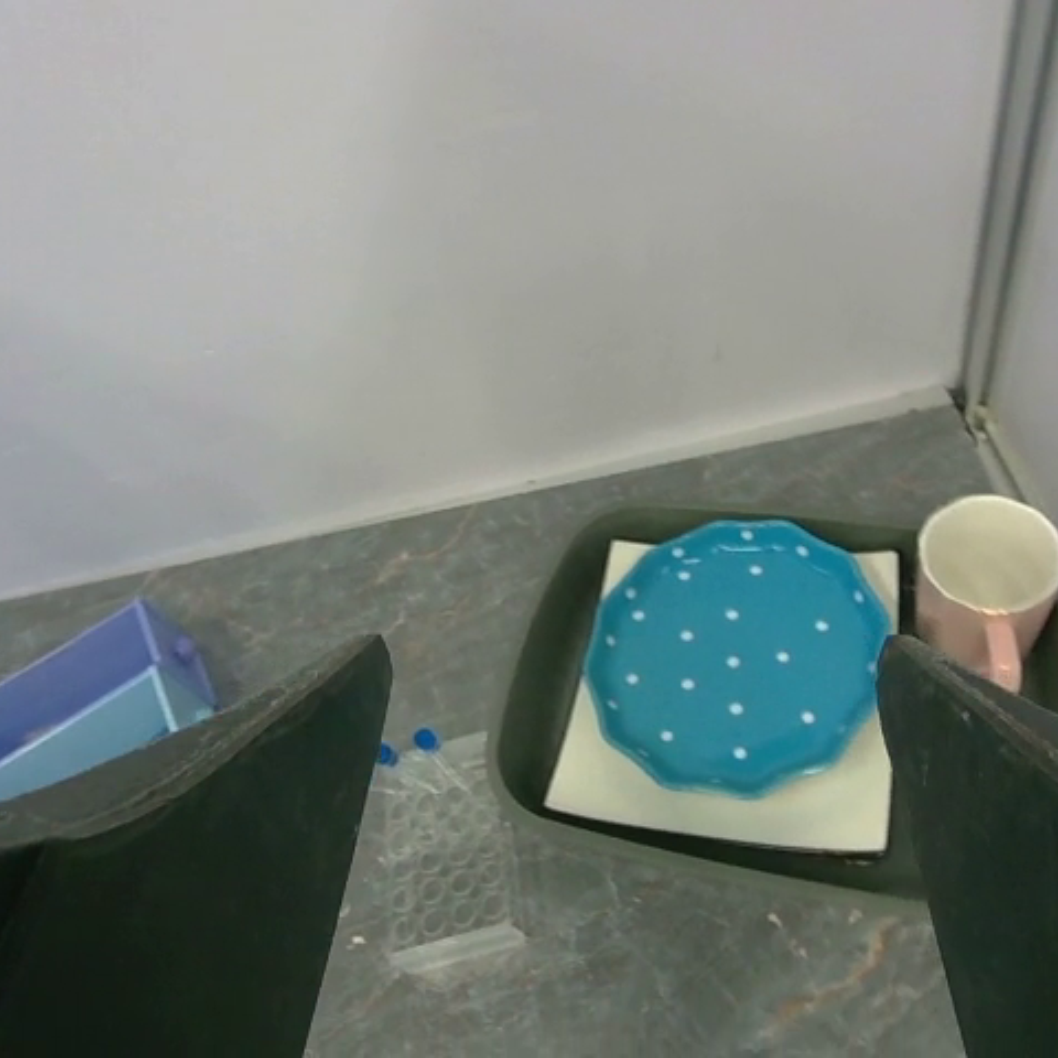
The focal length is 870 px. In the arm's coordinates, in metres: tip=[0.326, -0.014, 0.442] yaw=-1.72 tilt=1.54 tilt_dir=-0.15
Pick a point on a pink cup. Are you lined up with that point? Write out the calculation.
Pink cup: at (990, 569)
Spot straight below the gripper: (786, 1038)
Gap right in the image ≈ 0.154 m
Gap up in the image ≈ 0.224 m
Image right, in the arm's axes = (cos(yaw), sin(yaw)) = (cos(-1.72), sin(-1.72)) = (-0.149, -0.989)
Image up, in the arm's axes = (-sin(yaw), cos(yaw)) = (0.989, -0.149)
Move = gap right × image right + gap up × image up = 0.154 × (-0.149, -0.989) + 0.224 × (0.989, -0.149) = (0.199, -0.186) m
New position = tip + move = (0.326, -0.014) + (0.199, -0.186) = (0.525, -0.200) m
Length of the move = √(0.199² + (-0.186)²) = 0.272 m
Lined up (within 0.02 m)? 0.272 ≥ 0.02, so no
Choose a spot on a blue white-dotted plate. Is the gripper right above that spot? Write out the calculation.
Blue white-dotted plate: at (739, 651)
Spot straight below the gripper: (786, 1038)
Gap right in the image ≈ -0.003 m
Gap up in the image ≈ 0.215 m
Image right, in the arm's axes = (cos(yaw), sin(yaw)) = (cos(-1.72), sin(-1.72)) = (-0.149, -0.989)
Image up, in the arm's axes = (-sin(yaw), cos(yaw)) = (0.989, -0.149)
Move = gap right × image right + gap up × image up = -0.003 × (-0.149, -0.989) + 0.215 × (0.989, -0.149) = (0.213, -0.029) m
New position = tip + move = (0.326, -0.014) + (0.213, -0.029) = (0.539, -0.043) m
Length of the move = √(0.213² + (-0.029)²) = 0.215 m
Lined up (within 0.02 m)? 0.215 ≥ 0.02, so no
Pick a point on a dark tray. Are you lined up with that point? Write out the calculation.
Dark tray: at (519, 706)
Spot straight below the gripper: (786, 1038)
Gap right in the image ≈ -0.151 m
Gap up in the image ≈ 0.192 m
Image right, in the arm's axes = (cos(yaw), sin(yaw)) = (cos(-1.72), sin(-1.72)) = (-0.149, -0.989)
Image up, in the arm's axes = (-sin(yaw), cos(yaw)) = (0.989, -0.149)
Move = gap right × image right + gap up × image up = -0.151 × (-0.149, -0.989) + 0.192 × (0.989, -0.149) = (0.212, 0.121) m
New position = tip + move = (0.326, -0.014) + (0.212, 0.121) = (0.538, 0.107) m
Length of the move = √(0.212² + 0.121²) = 0.244 m
Lined up (within 0.02 m)? 0.244 ≥ 0.02, so no
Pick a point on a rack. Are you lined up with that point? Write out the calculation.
Rack: at (448, 882)
Spot straight below the gripper: (786, 1038)
Gap right in the image ≈ -0.196 m
Gap up in the image ≈ 0.087 m
Image right, in the arm's axes = (cos(yaw), sin(yaw)) = (cos(-1.72), sin(-1.72)) = (-0.149, -0.989)
Image up, in the arm's axes = (-sin(yaw), cos(yaw)) = (0.989, -0.149)
Move = gap right × image right + gap up × image up = -0.196 × (-0.149, -0.989) + 0.087 × (0.989, -0.149) = (0.115, 0.181) m
New position = tip + move = (0.326, -0.014) + (0.115, 0.181) = (0.441, 0.167) m
Length of the move = √(0.115² + 0.181²) = 0.214 m
Lined up (within 0.02 m)? 0.214 ≥ 0.02, so no
